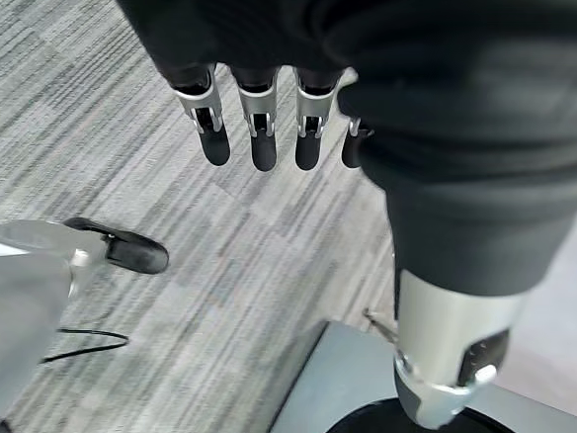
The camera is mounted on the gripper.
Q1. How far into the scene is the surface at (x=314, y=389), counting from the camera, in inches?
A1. 26.2in

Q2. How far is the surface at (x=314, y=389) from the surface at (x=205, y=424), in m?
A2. 0.241m

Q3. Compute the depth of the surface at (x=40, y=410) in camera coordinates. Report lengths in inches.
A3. 20.3in

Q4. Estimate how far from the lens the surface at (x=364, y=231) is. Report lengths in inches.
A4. 34.6in

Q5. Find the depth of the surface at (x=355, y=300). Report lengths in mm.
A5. 851mm

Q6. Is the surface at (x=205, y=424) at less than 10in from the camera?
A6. no

